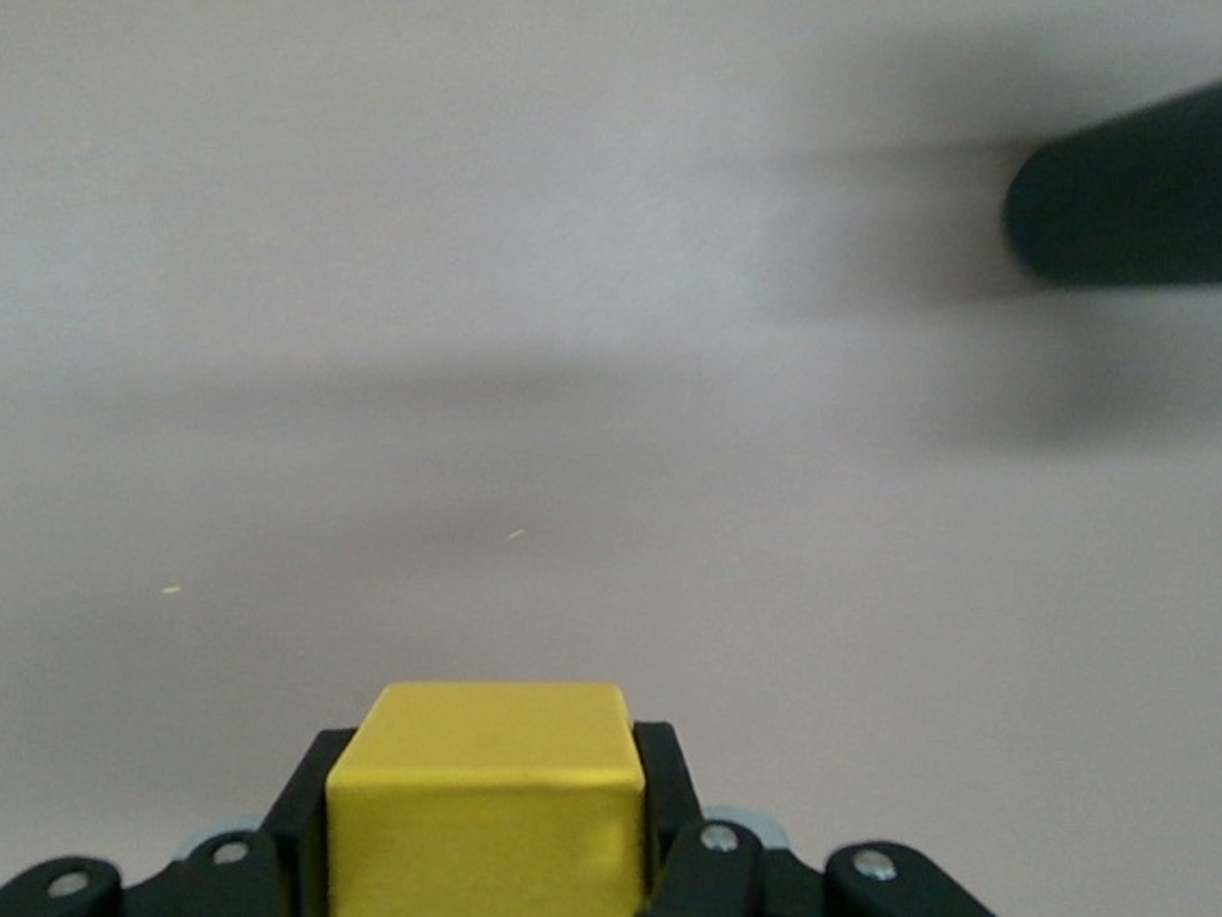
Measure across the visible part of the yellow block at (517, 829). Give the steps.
Actual size ≈ 4.9 cm
Edges: (327, 829), (643, 829)
Size in the image = 643 - 327 = 316 px
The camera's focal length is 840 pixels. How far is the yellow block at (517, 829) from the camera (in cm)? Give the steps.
Distance from the camera = focal length · actual size / size in the image = 840 · 4.9 / 316 = 13.0 cm
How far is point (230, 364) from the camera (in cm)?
55.7
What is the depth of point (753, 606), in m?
0.577
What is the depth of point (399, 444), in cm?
56.4
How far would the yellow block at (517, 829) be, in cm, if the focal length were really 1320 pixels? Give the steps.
Distance from the camera = focal length · actual size / size in the image = 1320 · 4.9 / 316 = 20.5 cm
